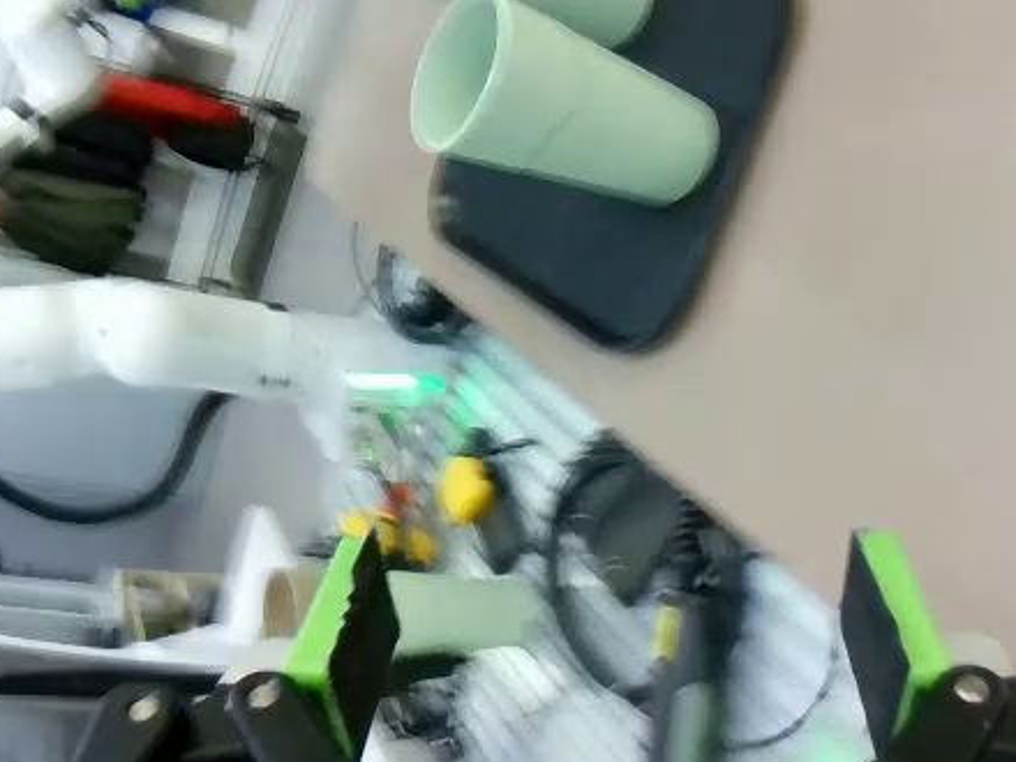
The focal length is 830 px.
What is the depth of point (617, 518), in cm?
68.3
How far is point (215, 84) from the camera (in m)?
3.828
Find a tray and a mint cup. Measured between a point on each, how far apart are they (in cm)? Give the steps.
Tray: at (617, 266), depth ≈ 53.3 cm
Mint cup: at (518, 93), depth ≈ 38.5 cm
Difference across the image ≈ 9.0 cm
Depth difference = 53.3 - 38.5 = 14.8 cm
Total distance = sqrt(difference across the image^2 + depth difference^2) = sqrt(9.0^2 + 14.8^2) = 17.3 cm
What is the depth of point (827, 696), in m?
0.512
